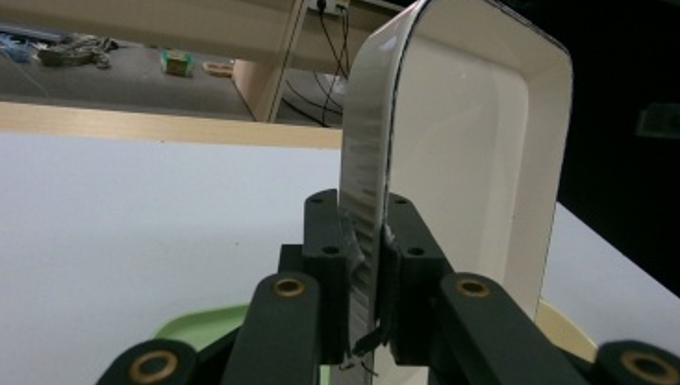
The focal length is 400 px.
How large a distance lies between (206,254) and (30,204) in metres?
0.144

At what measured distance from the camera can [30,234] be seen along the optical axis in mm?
287

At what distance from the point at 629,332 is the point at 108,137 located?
590mm

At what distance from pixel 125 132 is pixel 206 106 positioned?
5.590ft

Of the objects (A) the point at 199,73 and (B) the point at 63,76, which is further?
(A) the point at 199,73

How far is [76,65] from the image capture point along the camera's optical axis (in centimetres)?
190.4

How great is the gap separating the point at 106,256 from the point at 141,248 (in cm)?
2.5

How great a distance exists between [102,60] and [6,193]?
208.0 cm

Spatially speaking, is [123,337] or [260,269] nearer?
[123,337]

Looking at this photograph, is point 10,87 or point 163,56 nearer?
point 10,87

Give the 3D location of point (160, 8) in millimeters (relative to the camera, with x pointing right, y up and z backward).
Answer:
(-650, 667, -1426)

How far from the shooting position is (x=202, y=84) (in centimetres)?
222.5

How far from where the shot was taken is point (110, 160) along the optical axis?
381 millimetres

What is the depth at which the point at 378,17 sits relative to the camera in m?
1.747

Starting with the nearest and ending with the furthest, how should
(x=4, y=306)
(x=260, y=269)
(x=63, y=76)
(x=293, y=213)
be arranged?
(x=4, y=306) < (x=260, y=269) < (x=293, y=213) < (x=63, y=76)

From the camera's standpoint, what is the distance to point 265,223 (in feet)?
1.262

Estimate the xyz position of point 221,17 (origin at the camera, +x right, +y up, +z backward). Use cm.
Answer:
(-45.3, 66.8, -151.8)

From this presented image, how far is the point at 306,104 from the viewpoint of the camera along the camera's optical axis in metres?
2.439

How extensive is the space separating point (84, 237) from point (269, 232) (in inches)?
5.96

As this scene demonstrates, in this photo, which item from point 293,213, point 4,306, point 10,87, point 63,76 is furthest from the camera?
point 63,76

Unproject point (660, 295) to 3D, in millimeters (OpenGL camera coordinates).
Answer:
(417, -134, -537)

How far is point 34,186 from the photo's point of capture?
32.3 cm

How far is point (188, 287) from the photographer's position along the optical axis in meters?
0.298
